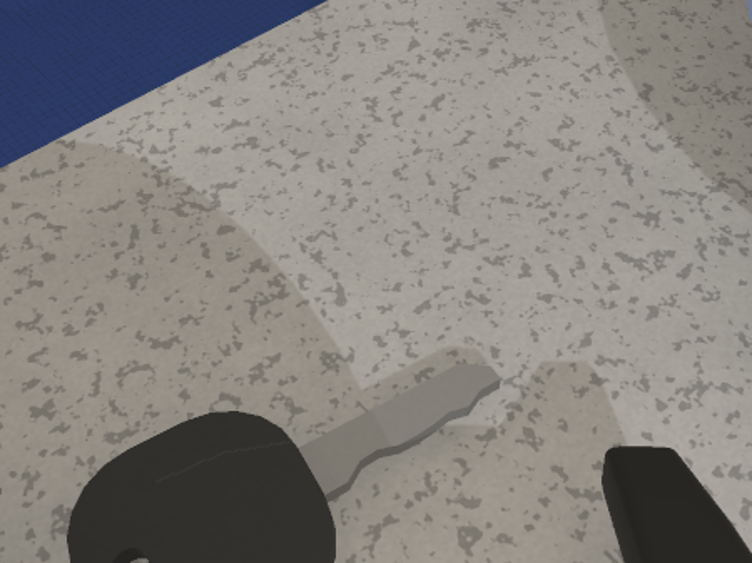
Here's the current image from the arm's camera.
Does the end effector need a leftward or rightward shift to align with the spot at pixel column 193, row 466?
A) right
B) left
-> B)
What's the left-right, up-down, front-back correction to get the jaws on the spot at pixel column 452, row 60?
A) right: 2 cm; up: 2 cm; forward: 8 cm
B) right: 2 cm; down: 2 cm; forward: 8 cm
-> A)
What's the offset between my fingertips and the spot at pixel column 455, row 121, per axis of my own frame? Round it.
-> right: 2 cm; up: 2 cm; forward: 6 cm
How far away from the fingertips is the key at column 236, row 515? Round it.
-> 1 cm
